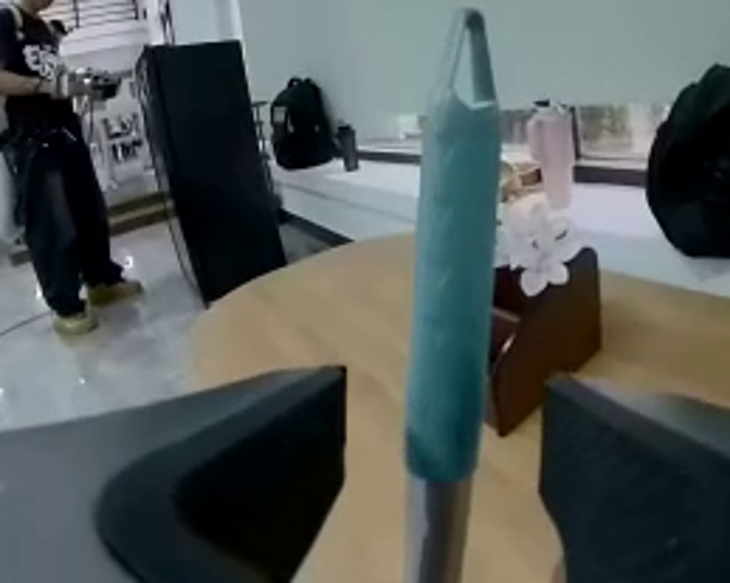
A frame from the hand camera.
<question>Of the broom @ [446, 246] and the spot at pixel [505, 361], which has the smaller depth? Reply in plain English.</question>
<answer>The nearer one is the broom @ [446, 246].</answer>
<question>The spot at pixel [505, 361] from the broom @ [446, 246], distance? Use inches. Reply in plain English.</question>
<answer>I get 10.2 inches.</answer>
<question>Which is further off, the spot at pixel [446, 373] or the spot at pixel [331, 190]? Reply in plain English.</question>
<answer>The spot at pixel [331, 190], by depth.</answer>
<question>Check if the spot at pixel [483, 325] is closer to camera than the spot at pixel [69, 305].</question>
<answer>yep</answer>
